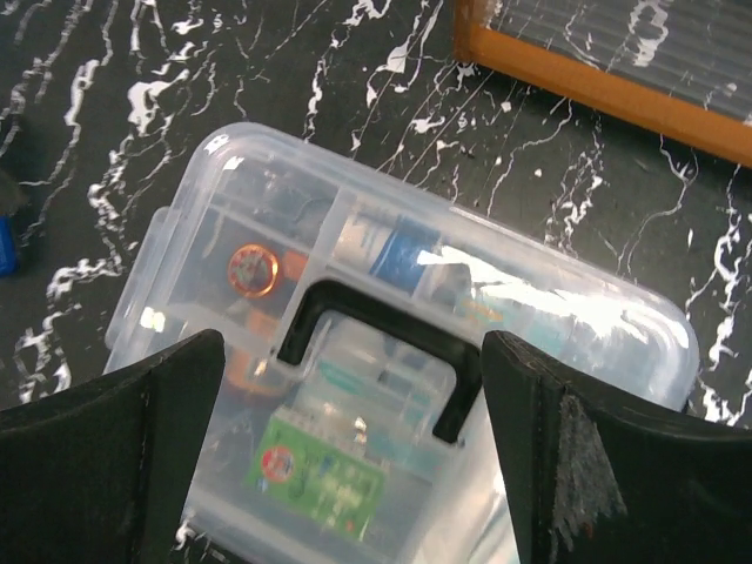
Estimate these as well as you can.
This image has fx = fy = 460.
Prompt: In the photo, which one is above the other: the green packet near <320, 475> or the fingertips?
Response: the fingertips

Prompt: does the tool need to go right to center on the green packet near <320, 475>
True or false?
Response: false

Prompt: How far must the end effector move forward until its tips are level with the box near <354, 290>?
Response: roughly 0.033 m

